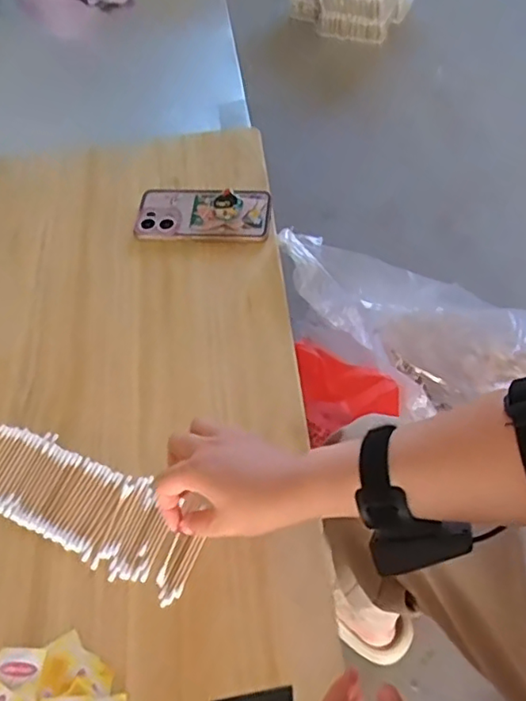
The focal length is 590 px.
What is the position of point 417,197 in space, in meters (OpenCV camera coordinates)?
(0.546, -0.545, 2.009)

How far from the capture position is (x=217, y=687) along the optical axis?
1.600 ft

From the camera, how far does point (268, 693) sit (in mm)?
481

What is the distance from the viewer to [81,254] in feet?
2.297

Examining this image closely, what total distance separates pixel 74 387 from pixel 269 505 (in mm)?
277

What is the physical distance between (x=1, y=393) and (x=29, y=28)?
90.3 centimetres

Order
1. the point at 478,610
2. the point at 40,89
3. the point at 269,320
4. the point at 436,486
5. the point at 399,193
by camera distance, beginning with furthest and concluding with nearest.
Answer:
the point at 399,193
the point at 40,89
the point at 269,320
the point at 478,610
the point at 436,486

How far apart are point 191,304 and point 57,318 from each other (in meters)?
0.145

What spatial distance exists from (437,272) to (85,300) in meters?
1.730

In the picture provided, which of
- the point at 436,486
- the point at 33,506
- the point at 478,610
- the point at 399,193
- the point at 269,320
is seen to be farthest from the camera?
the point at 399,193

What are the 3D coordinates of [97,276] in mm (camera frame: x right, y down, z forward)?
(-189, -89, 687)

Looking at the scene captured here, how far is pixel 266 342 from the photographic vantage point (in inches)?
25.03

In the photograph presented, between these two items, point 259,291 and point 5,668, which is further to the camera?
point 259,291

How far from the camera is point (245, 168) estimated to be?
0.748 meters

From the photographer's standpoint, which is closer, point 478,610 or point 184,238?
point 478,610

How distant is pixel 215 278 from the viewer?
677 millimetres

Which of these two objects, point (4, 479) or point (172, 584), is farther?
point (4, 479)

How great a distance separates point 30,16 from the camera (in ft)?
3.762

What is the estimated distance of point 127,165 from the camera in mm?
753

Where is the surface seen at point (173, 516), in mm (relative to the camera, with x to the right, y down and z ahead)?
(-72, 133, 512)

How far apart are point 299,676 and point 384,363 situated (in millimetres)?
336

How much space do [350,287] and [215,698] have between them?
0.576 m

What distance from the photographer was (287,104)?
75.70 inches
